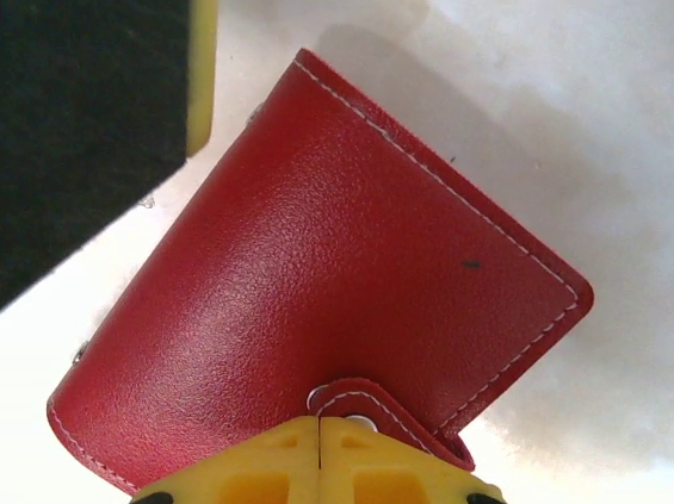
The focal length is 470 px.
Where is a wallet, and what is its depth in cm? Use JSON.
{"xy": [335, 277], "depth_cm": 9.2}
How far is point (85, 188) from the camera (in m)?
0.04
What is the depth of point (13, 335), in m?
0.13
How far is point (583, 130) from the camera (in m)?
0.10
